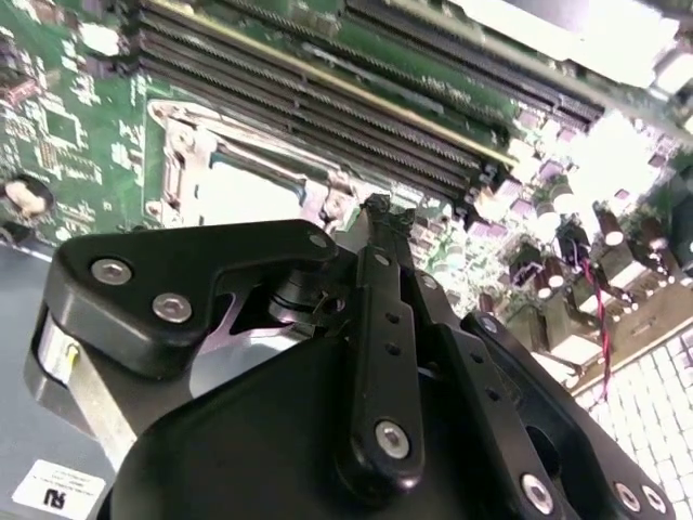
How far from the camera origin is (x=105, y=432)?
0.068 meters

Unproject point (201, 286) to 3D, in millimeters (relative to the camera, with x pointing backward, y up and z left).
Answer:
(-80, -5, 27)

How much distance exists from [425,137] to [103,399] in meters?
0.129

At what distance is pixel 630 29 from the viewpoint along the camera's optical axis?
0.069 metres

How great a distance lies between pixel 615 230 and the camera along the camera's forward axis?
0.159 m

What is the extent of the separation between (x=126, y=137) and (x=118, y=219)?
0.176 ft

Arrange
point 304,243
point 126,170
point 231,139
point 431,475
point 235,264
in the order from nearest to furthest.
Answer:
1. point 431,475
2. point 235,264
3. point 304,243
4. point 231,139
5. point 126,170

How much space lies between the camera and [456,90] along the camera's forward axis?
147mm

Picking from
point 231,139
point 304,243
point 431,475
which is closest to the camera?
point 431,475

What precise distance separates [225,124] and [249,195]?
3.1 centimetres

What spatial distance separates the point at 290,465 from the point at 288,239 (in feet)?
0.195

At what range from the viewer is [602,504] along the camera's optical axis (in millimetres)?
74

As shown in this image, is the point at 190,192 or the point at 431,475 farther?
the point at 190,192

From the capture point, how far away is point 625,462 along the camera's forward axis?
0.279ft

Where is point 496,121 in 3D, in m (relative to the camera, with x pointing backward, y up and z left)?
(-0.149, 0.047, -0.053)

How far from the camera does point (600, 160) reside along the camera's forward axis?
0.154 m

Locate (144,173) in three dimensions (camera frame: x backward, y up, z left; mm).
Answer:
(-198, 39, 93)

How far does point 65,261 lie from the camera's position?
0.231ft

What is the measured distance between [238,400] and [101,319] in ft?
0.083

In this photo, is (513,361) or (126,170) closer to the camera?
(513,361)

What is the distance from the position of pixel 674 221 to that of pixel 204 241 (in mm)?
168

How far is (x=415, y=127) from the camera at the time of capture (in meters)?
0.154

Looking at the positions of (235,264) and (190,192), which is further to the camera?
(190,192)
